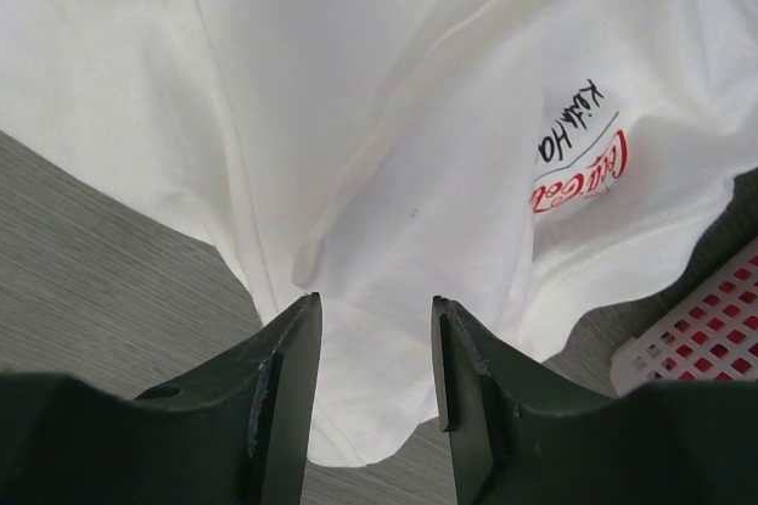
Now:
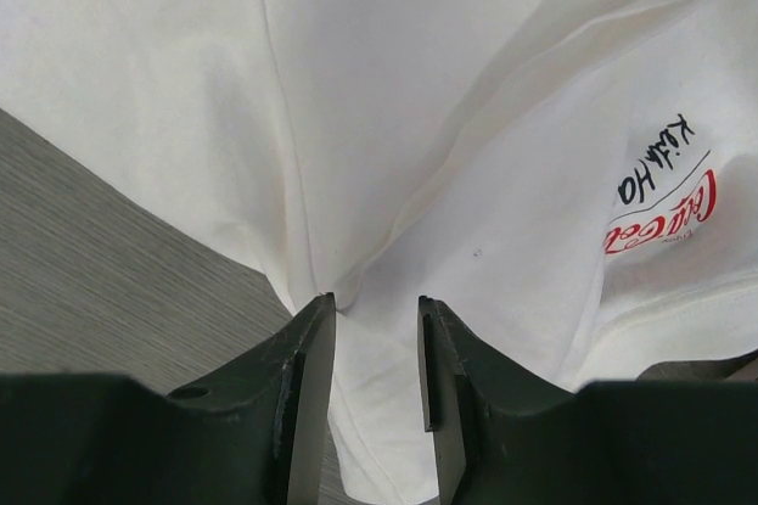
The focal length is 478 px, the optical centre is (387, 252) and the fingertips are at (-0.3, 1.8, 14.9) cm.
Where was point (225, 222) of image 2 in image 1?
[169, 192]
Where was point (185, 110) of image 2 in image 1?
[118, 81]
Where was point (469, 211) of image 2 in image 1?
[402, 173]
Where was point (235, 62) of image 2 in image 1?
[168, 33]
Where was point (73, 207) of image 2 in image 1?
[7, 186]
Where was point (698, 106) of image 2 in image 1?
[605, 72]
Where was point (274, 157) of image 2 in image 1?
[213, 126]
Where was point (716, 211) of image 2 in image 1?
[627, 167]
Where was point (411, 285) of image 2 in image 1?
[356, 247]
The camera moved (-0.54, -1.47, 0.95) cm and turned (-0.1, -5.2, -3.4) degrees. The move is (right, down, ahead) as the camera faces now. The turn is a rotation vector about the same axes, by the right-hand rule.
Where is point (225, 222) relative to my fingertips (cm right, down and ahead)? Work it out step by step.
Same point in image 1: (169, 192)
Lens distortion: small
Corrected for the turn = (169, 192) rotated by (0.1, 5.2, 3.4) degrees = (223, 182)
Disparity in y = 182 - 222 = -40 px
Pixels from centre = 182 - 252 = -70 px
Depth = (focal length · move down - pixels from centre · move ahead) / disparity = (478 · (-1.47) - (-70) · 0.95) / (-40) = (-702.66 - (-66.5)) / (-40) = -636.16 / (-40) = 15.9 cm
Right of the camera = (x - centre x) · depth / focal length = (225 - 387) · 15.9 / 478 = -5.4 cm
Down from the camera = (y - centre y) · depth / focal length = (222 - 252) · 15.9 / 478 = -1.0 cm
Offset = (right, down, depth) - fingertips = (-5.4, -1.0, 15.9) - (-0.3, 1.8, 14.9) = (-5.1, -2.8, 1.0) cm
Between the fingers? no
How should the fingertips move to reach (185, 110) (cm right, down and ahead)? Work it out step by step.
Same point in image 1: (118, 81)
Lens distortion: small
Corrected for the turn = (118, 81) rotated by (0.1, 5.2, 3.4) degrees = (182, 74)
Disparity in y = 74 - 110 = -36 px
Pixels from centre = 74 - 252 = -178 px
Depth = (focal length · move down - pixels from centre · move ahead) / disparity = (478 · (-1.47) - (-178) · 0.95) / (-36) = (-702.66 - (-169.1)) / (-36) = -533.56 / (-36) = 14.8 cm
Right of the camera = (x - centre x) · depth / focal length = (185 - 387) · 14.8 / 478 = -6.3 cm
Down from the camera = (y - centre y) · depth / focal length = (110 - 252) · 14.8 / 478 = -4.4 cm
Offset = (right, down, depth) - fingertips = (-6.3, -4.4, 14.8) - (-0.3, 1.8, 14.9) = (-6.0, -6.2, -0.1) cm
Between the fingers? no
